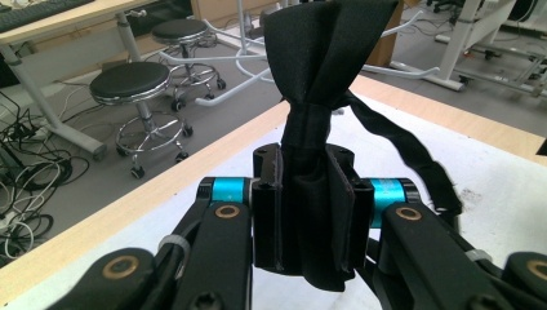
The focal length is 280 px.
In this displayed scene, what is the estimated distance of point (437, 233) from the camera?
0.063 metres

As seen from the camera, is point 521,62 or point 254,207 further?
point 521,62

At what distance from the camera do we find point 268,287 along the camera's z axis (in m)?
0.290

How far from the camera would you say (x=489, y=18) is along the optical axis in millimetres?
1815

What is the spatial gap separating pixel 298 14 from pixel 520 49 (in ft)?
10.198

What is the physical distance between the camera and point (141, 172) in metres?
1.320

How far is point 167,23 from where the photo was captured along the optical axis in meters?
1.650

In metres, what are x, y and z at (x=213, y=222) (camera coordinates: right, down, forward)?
(-0.014, 0.016, 0.067)

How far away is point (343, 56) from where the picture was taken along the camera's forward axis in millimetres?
87

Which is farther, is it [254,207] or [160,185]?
[160,185]

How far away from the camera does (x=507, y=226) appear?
33.4cm

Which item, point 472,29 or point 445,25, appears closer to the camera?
point 472,29

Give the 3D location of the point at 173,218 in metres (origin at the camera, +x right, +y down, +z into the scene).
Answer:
(-0.128, 0.082, 0.358)

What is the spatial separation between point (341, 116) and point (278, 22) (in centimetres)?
44.0

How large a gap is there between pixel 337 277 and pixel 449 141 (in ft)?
1.504

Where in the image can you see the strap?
[401,141]

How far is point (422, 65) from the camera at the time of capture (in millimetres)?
2235

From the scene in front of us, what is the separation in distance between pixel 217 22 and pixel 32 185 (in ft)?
6.808
